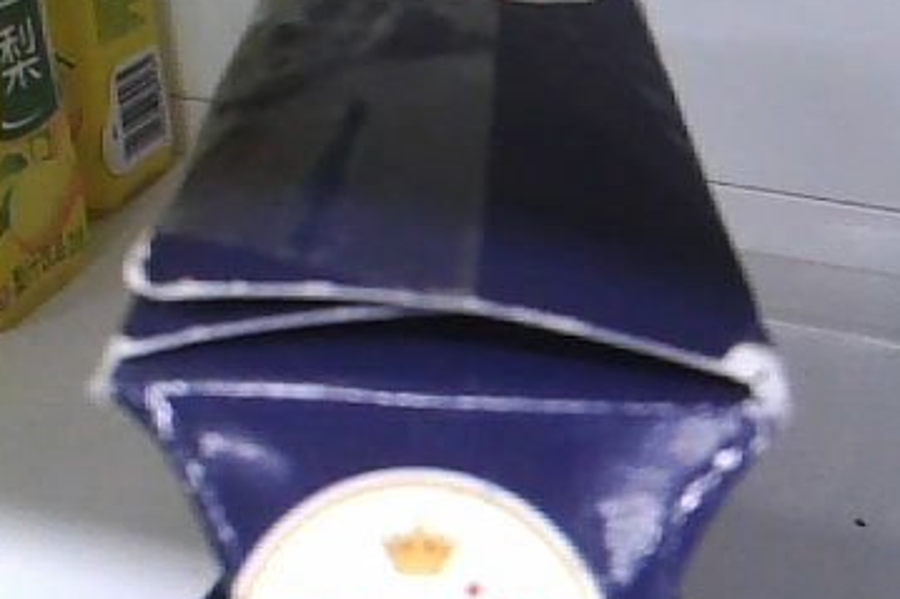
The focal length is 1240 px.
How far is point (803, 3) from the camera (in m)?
0.320
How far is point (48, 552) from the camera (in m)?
0.231
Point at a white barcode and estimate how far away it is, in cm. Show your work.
Position in the image: (136, 131)
Opposite edges: (135, 165), (143, 50)
Apparent size = sqrt((143 - 135)^2 + (165 - 50)^2) = 115 px
True size ≈ 3.3 cm
Depth = focal length * true size / apparent size = 1240 * 3.3 / 115 = 35.6 cm
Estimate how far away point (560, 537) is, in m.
0.071
